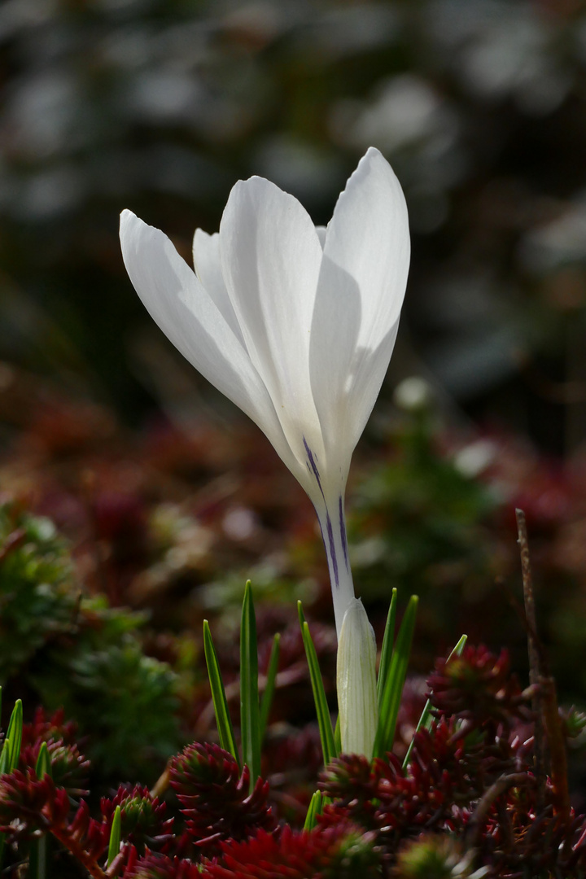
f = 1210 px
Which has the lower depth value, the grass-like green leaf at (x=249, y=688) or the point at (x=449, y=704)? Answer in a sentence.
Between the point at (x=449, y=704) and the grass-like green leaf at (x=249, y=688), the nearer to the camera turns out to be the point at (x=449, y=704).
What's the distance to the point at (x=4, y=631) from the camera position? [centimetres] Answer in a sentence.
The range from the camera to the point at (x=4, y=631) is 21.2 centimeters.
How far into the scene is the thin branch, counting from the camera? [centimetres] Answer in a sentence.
The range from the camera to the thin branch is 16.2 centimeters.
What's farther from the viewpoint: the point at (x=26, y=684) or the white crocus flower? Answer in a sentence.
For the point at (x=26, y=684) versus the white crocus flower, the deeper object is the point at (x=26, y=684).
